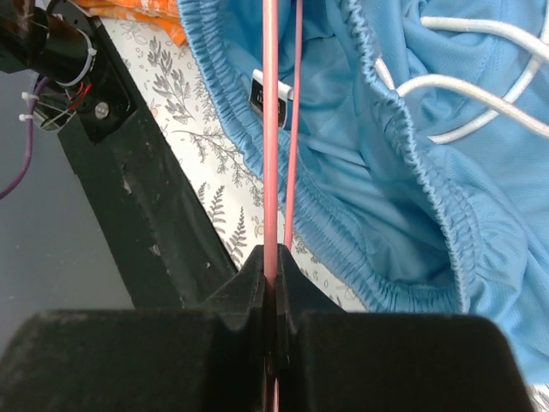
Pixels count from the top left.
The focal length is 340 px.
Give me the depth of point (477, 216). ~19 centimetres
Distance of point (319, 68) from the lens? ~26 centimetres
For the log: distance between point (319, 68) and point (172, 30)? ~16 centimetres
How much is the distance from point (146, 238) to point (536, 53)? ~34 centimetres
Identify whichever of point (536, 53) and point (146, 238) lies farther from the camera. point (146, 238)
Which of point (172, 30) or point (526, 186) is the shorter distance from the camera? point (526, 186)
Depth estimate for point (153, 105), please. ~35 centimetres
